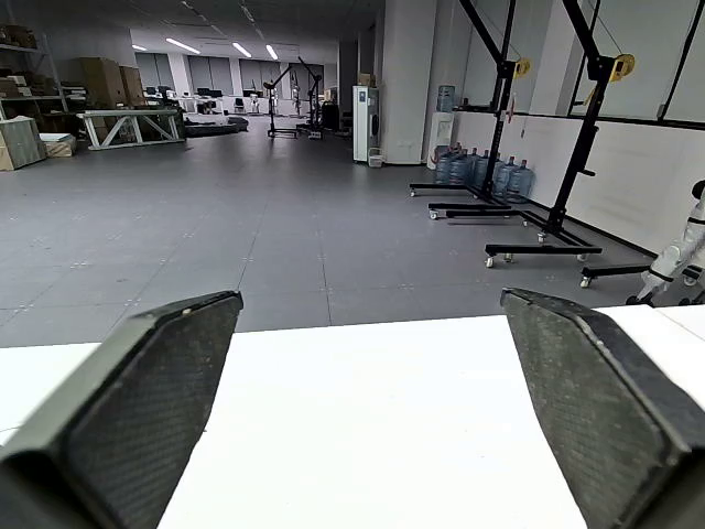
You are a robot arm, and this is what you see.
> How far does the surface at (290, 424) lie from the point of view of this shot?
The surface at (290, 424) has a depth from the camera of 28.4 centimetres.
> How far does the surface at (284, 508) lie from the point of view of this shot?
The surface at (284, 508) has a depth from the camera of 22.7 centimetres.
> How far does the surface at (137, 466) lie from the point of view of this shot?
The surface at (137, 466) has a depth from the camera of 5.9 centimetres.
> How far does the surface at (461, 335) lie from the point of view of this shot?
The surface at (461, 335) has a depth from the camera of 39.9 centimetres.
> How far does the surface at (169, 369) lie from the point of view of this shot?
The surface at (169, 369) has a depth from the camera of 6.8 centimetres.
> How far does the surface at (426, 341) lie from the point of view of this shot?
The surface at (426, 341) has a depth from the camera of 38.9 centimetres.
